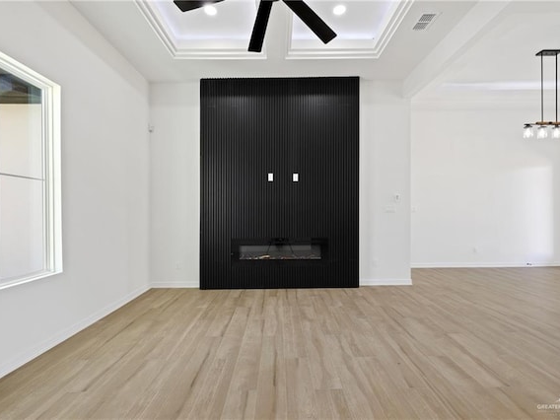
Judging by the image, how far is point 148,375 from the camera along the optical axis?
209 centimetres

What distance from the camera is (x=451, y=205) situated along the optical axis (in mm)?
6196

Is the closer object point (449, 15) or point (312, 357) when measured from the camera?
point (312, 357)

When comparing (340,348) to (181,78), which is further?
(181,78)

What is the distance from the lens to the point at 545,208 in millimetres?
6296

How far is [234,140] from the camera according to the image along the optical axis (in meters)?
4.55

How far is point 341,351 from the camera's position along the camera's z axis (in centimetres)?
243

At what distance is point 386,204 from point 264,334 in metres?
2.94

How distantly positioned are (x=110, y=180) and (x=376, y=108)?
3.94 m

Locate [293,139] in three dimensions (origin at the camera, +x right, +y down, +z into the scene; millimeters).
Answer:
(206, -1090, 4564)

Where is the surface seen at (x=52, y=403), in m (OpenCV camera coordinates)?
(-1.38, 1.18, 1.78)

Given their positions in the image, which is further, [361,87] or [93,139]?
[361,87]

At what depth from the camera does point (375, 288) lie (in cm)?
446

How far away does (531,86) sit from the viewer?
5686mm

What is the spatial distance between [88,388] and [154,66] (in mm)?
3929

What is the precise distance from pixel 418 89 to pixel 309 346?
386cm

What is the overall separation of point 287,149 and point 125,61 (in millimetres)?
2491

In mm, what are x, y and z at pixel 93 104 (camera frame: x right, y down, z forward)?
(-2037, -1154, 3200)

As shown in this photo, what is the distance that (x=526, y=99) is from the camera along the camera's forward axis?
5870mm

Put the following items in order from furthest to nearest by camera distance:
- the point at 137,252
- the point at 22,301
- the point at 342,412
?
the point at 137,252, the point at 22,301, the point at 342,412

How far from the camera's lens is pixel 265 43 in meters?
3.63

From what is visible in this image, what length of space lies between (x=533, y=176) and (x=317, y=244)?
5.24m

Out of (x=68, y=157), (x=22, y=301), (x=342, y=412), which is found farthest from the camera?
(x=68, y=157)
